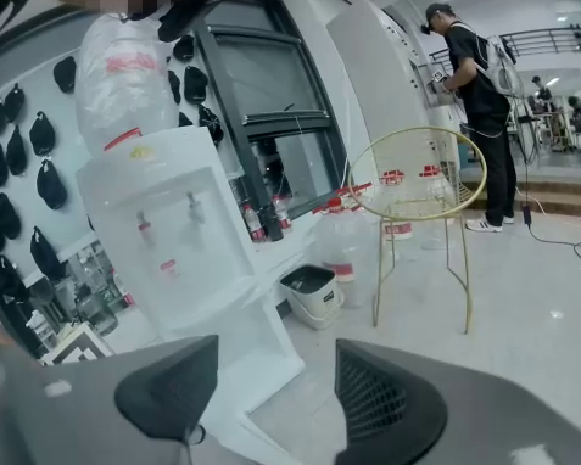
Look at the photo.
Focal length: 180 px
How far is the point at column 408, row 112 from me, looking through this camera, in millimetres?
1054 mm

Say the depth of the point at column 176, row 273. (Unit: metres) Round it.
0.36 m

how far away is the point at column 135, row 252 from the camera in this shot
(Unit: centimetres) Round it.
30 cm

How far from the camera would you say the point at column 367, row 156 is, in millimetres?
1393 mm

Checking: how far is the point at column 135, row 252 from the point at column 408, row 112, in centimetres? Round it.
160 cm

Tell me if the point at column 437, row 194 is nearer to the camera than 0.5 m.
no

